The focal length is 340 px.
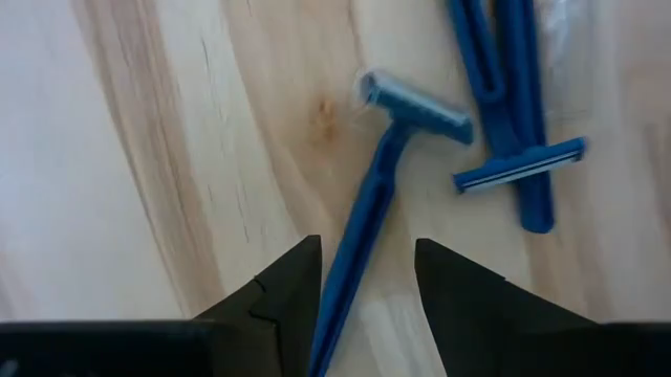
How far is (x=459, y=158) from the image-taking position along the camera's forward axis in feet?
0.40

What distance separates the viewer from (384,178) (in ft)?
0.39

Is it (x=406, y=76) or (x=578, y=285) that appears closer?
(x=406, y=76)

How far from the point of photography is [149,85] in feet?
0.36

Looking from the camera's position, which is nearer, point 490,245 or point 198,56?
point 198,56

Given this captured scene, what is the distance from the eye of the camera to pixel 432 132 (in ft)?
0.38

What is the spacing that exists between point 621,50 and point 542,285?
93 mm

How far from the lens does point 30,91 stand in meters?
0.11

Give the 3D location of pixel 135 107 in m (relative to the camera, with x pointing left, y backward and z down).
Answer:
(0.066, -0.110, -0.028)

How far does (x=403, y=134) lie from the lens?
0.383 ft

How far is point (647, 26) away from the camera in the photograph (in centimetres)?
12.3

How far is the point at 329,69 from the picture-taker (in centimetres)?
11.4

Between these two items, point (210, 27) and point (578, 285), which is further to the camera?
point (578, 285)

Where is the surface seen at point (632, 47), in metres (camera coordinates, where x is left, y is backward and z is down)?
(-0.108, -0.124, -0.053)

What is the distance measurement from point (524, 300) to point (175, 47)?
119mm

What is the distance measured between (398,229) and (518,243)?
4.9 cm

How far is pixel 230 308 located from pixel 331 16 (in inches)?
3.74

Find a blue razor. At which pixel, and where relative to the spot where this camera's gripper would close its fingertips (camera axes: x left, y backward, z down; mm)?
(383, 167), offset (-5, -8, -28)
